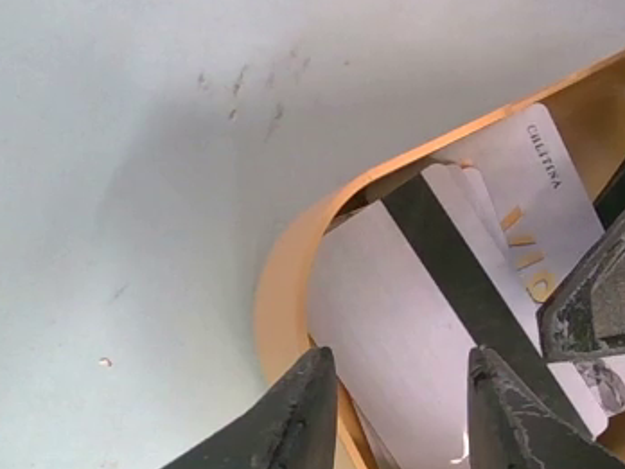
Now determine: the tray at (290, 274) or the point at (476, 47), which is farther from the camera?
The point at (476, 47).

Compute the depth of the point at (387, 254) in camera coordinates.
Roughly 202mm.

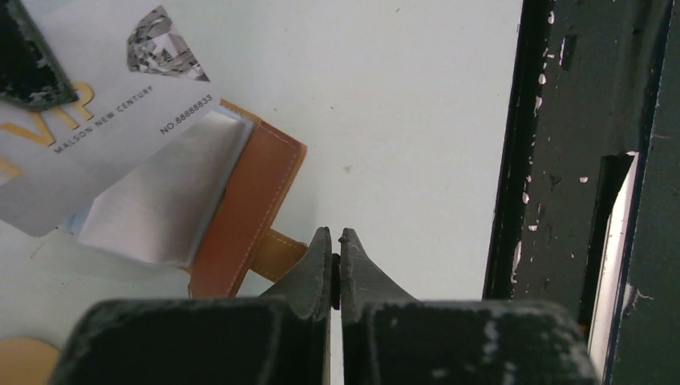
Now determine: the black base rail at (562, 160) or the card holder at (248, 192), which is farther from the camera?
The black base rail.

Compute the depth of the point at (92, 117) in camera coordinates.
Roughly 117mm.

